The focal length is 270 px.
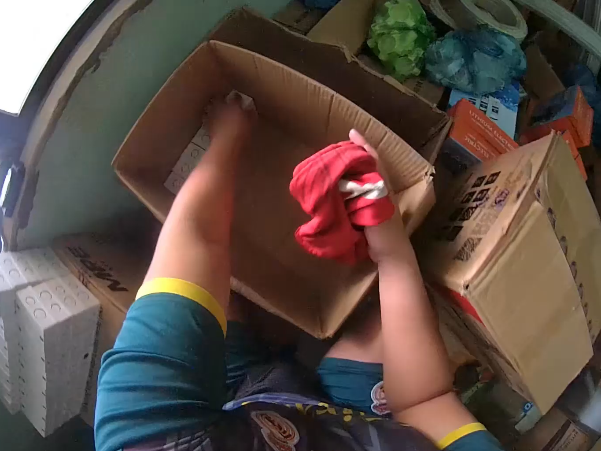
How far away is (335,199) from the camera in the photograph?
281 millimetres

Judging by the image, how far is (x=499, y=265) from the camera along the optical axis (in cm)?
26.4

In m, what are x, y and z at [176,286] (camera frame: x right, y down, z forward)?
(-0.114, 0.056, 0.226)

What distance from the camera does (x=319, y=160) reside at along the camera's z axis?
0.271 meters

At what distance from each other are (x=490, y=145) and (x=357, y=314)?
1.703 ft

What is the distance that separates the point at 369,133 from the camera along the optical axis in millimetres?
417

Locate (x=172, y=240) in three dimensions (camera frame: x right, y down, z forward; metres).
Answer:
(-0.140, 0.015, 0.274)

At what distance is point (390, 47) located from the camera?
2.087 feet

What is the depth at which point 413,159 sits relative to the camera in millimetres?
385

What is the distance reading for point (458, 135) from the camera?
0.531m

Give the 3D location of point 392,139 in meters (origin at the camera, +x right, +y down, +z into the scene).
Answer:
(0.142, -0.133, 0.386)

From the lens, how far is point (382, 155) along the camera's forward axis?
0.442 meters

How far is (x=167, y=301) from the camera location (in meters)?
0.210
